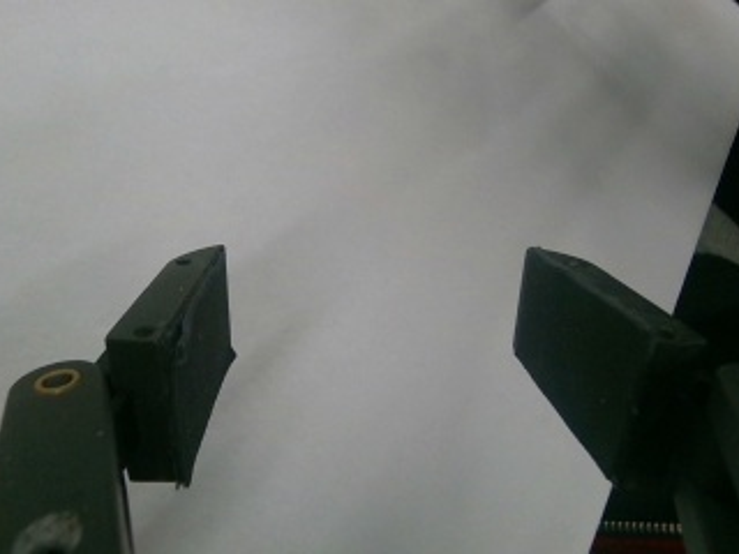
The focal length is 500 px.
How far away does the point at column 197, row 153 sit from the point where this was shot? Roughly is fine.
~174 mm
Could you estimate how far the point at column 130, row 70 is from the camera? Roughly is fine.
~176 mm
Is the distance from the camera to the point at column 405, row 345 greater than the distance to the point at column 24, row 289?
yep
Of the point at column 190, row 111 and the point at column 116, row 391, which lies nearer to the camera?
the point at column 116, row 391
Straight-line distance, the point at column 324, row 132 to the point at column 197, row 153? Roughly is fine.
~54 mm
